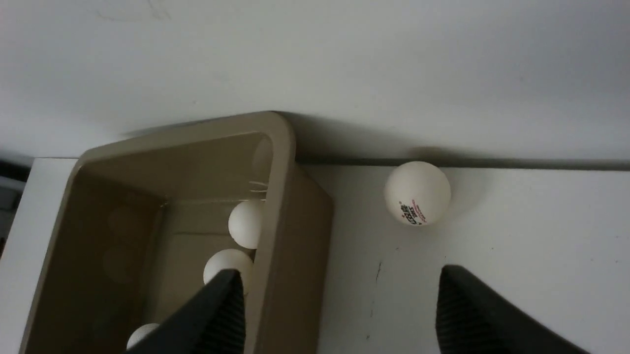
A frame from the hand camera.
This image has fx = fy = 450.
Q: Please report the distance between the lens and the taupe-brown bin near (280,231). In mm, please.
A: Looks like 246 millimeters.
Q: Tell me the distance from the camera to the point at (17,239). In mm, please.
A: The depth is 749 millimeters.
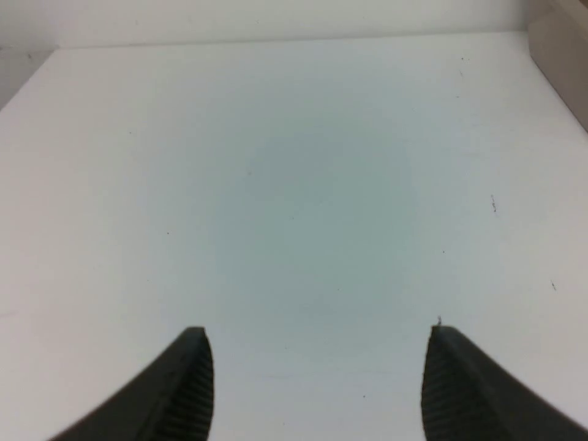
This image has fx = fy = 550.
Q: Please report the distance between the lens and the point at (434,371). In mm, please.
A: Looks like 109 millimeters.
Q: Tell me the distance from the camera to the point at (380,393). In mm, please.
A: The depth is 252 millimeters.
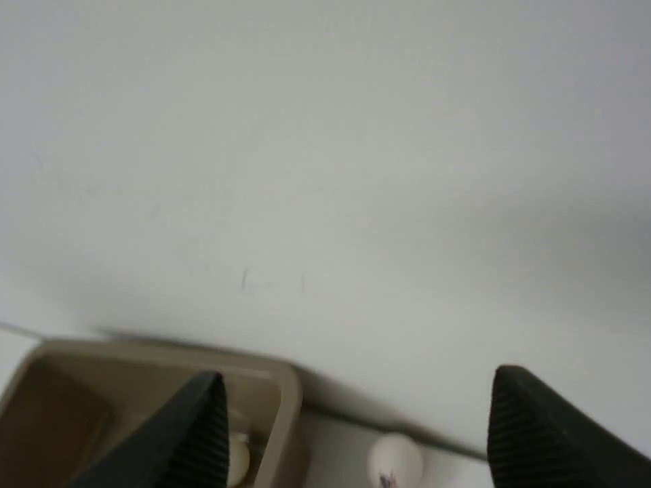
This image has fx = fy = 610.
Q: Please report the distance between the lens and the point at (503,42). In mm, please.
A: Looks like 137 millimeters.
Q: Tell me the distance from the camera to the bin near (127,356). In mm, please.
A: The depth is 494 millimeters.
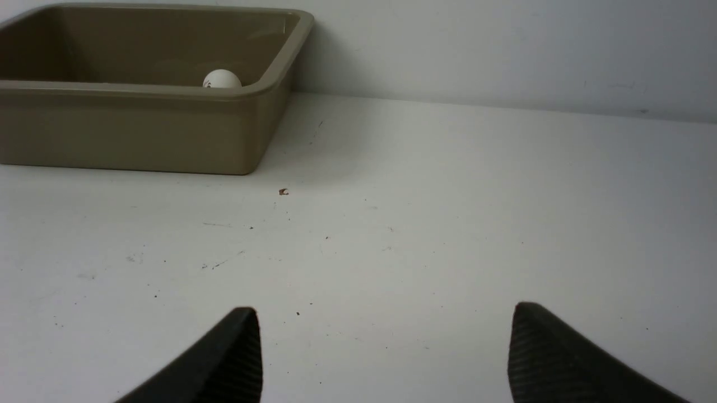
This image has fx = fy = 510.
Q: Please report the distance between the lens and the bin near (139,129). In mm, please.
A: Looks like 412 millimeters.
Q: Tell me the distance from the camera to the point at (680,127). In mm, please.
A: The depth is 527 millimeters.
